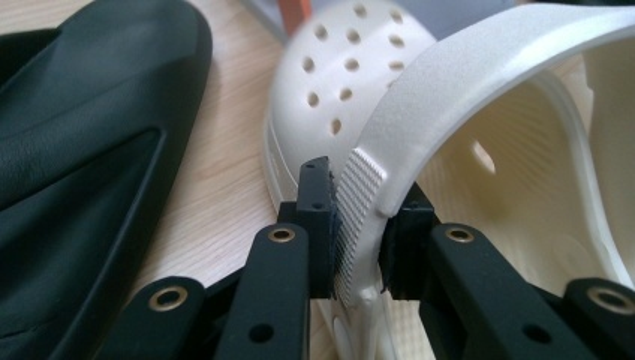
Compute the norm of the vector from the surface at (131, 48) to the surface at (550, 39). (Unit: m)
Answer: About 0.205 metres
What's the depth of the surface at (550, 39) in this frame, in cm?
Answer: About 6.9 centimetres
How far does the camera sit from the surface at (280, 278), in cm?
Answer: About 6.1 centimetres
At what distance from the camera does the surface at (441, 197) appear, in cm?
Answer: About 19.4 centimetres
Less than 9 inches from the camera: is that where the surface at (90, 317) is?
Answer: Yep
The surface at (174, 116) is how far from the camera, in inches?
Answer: About 6.9 inches
